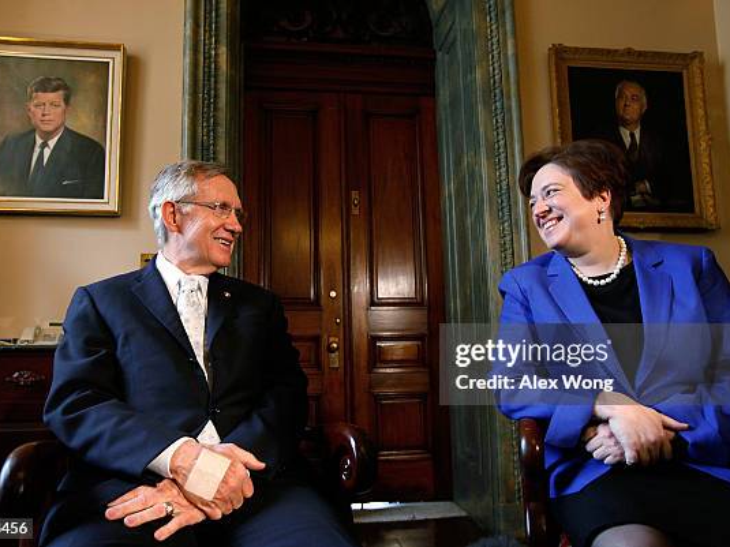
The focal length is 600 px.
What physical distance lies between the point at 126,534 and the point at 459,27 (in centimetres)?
301

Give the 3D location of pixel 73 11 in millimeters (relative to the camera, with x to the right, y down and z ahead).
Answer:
(-1412, -1267, 2893)

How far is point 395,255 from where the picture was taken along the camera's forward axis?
370cm

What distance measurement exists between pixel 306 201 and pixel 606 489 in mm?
2692

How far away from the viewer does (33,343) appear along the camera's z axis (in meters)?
2.37

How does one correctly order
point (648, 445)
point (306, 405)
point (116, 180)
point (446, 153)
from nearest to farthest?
1. point (648, 445)
2. point (306, 405)
3. point (116, 180)
4. point (446, 153)

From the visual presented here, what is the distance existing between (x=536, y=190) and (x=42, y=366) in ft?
6.14

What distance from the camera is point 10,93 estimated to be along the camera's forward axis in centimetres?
278

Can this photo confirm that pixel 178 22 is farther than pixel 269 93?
No

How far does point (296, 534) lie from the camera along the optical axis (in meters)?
1.26

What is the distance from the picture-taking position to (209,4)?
2.86 m

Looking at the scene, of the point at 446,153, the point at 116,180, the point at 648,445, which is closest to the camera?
the point at 648,445

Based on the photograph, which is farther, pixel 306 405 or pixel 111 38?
pixel 111 38

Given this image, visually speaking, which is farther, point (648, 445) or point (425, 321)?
point (425, 321)

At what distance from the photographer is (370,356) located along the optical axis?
359cm

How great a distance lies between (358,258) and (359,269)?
0.22ft

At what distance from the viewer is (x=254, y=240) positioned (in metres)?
3.56

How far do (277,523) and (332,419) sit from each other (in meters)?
2.25

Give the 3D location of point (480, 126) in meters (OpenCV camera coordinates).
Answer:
(0.59, -0.75, 3.04)

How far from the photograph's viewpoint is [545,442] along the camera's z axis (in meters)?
1.39

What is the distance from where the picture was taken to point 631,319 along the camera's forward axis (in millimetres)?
1520

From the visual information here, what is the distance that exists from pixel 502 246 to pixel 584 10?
144 cm

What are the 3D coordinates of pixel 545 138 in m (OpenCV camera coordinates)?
(0.94, -0.70, 3.12)
